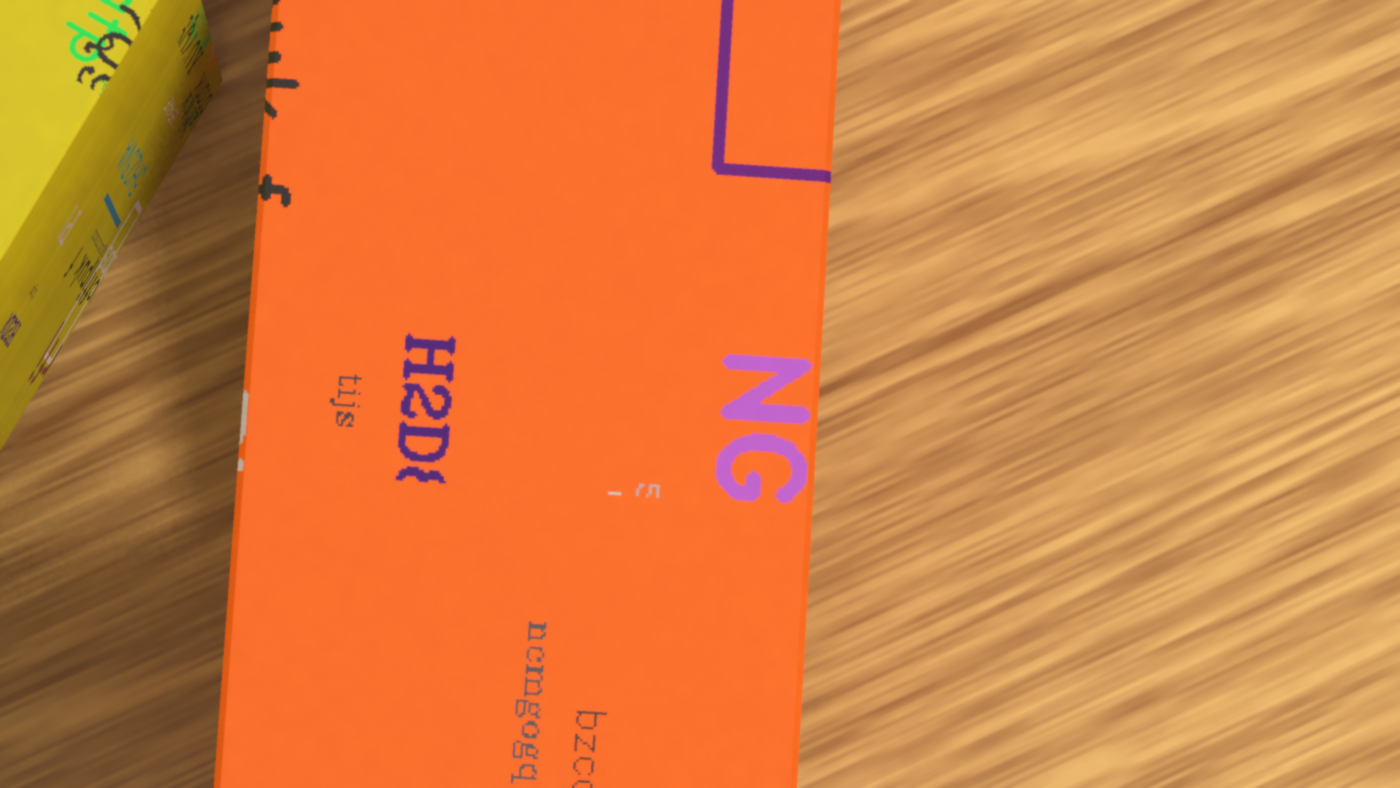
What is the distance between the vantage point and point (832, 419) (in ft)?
1.923

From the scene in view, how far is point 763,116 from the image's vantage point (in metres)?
0.513

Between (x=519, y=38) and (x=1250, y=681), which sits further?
(x=1250, y=681)

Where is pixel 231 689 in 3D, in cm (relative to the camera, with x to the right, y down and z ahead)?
(-5.4, 3.4, 50.0)

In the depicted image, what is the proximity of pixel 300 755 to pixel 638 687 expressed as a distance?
40mm

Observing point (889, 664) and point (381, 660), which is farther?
point (889, 664)

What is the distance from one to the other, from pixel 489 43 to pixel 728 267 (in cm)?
3.9

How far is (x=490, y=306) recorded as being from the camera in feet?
1.667

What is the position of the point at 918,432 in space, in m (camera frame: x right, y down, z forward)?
(0.030, 0.005, 0.587)

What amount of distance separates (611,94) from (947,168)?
91mm

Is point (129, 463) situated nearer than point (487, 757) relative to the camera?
No

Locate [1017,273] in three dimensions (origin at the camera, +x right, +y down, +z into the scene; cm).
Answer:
(4.3, -1.6, 59.0)

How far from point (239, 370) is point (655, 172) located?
9.4 centimetres

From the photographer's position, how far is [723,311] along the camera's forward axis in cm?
50.9

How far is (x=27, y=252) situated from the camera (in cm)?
52.2

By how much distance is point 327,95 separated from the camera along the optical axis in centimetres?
51.1

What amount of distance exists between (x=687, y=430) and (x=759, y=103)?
0.040 m

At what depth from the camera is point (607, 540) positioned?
50.5 cm

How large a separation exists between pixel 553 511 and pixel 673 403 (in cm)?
1.9

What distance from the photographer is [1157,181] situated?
0.593 m

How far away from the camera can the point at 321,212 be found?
50.9 cm
